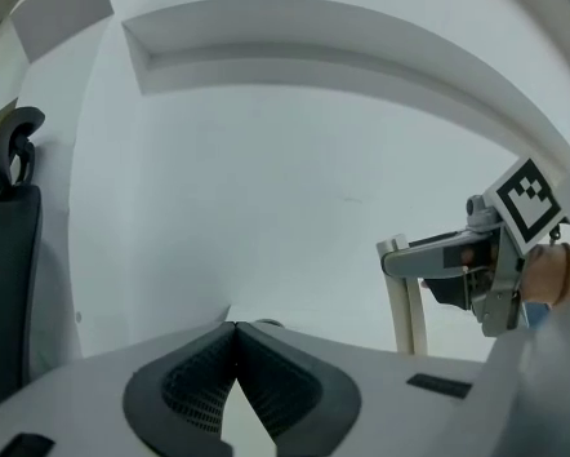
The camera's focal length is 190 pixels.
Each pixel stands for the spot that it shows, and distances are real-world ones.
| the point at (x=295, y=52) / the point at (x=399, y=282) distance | 58.6 cm |
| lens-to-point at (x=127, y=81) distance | 31.3 cm |
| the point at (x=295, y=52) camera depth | 43.3 cm |
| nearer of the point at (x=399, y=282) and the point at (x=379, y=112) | the point at (x=399, y=282) |
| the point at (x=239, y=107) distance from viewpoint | 42.5 cm |
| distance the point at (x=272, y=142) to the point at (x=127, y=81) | 41.2 cm |
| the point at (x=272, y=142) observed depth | 44.1 cm |
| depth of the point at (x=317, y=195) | 46.3 cm |
